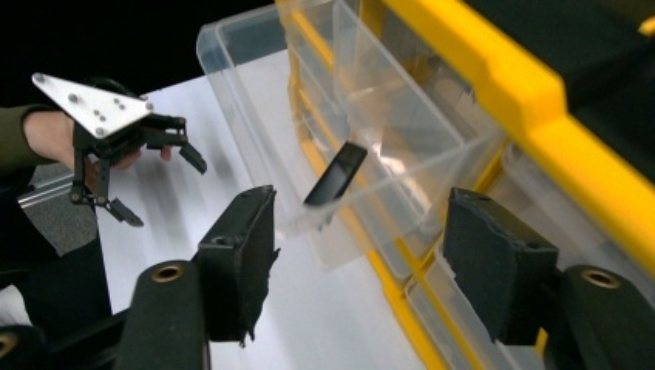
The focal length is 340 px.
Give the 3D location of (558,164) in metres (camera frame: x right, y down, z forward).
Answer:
(0.075, -0.007, 0.108)

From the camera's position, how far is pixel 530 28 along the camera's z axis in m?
0.126

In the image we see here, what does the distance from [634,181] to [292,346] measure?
1.111 feet

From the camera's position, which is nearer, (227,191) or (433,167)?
(433,167)

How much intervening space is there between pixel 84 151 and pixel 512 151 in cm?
39.3

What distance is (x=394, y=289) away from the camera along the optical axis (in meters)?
0.366

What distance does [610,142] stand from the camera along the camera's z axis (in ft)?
0.350

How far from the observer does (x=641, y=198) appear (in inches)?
3.79

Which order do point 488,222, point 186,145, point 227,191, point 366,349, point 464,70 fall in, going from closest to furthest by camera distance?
point 488,222
point 464,70
point 366,349
point 186,145
point 227,191

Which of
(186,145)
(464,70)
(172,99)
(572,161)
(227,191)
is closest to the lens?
(572,161)

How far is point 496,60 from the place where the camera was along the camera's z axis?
120mm

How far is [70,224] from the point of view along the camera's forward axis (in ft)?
3.891

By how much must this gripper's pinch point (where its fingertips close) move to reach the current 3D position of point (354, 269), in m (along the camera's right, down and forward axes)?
(0.024, 0.095, 0.291)

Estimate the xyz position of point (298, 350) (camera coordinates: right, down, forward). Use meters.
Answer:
(-0.030, 0.177, 0.357)

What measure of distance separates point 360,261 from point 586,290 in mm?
354

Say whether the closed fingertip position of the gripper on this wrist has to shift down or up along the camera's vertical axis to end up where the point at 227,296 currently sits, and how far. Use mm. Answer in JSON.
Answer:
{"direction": "down", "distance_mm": 17}

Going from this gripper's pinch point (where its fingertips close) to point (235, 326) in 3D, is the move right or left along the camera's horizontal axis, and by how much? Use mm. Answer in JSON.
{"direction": "left", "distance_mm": 29}

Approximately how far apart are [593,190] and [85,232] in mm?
1427

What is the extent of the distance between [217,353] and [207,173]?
0.777 feet

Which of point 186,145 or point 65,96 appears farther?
point 186,145

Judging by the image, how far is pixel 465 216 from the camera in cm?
9.0

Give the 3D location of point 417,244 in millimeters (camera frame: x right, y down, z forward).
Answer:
(72, 47, 267)

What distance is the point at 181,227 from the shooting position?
43.5 centimetres

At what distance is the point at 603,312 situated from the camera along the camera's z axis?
56 mm

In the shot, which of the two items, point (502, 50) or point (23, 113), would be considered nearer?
point (502, 50)

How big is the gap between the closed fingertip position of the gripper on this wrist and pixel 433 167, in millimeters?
42

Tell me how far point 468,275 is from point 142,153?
1.693 feet
